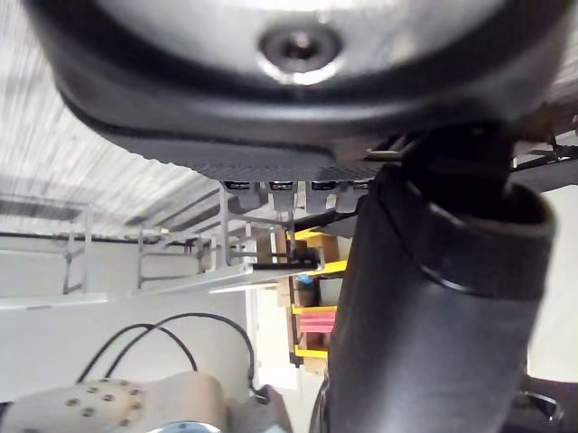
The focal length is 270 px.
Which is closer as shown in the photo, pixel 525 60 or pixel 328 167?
pixel 525 60

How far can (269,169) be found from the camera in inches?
2.87

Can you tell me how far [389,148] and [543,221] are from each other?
33 millimetres

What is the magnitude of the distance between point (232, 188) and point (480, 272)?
9.2cm

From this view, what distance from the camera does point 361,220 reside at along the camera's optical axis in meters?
0.069

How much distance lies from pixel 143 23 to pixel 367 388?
7.9 centimetres

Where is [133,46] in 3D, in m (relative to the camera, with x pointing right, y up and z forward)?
(-0.025, 0.028, 0.040)

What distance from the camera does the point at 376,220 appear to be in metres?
0.061

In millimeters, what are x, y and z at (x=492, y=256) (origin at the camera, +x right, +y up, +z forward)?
(33, -5, 47)

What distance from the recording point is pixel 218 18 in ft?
0.125

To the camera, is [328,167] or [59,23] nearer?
[59,23]

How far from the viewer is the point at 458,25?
1.52 inches

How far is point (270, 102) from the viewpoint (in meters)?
0.045

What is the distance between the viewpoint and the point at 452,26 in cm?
3.9

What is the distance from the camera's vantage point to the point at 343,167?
74 mm

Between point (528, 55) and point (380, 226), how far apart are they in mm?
36

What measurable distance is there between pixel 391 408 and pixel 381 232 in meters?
0.038

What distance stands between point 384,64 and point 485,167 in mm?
31

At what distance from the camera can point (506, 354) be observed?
0.052 meters

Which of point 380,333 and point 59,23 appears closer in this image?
point 59,23

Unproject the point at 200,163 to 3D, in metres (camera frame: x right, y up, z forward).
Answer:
(-0.025, 0.017, 0.068)
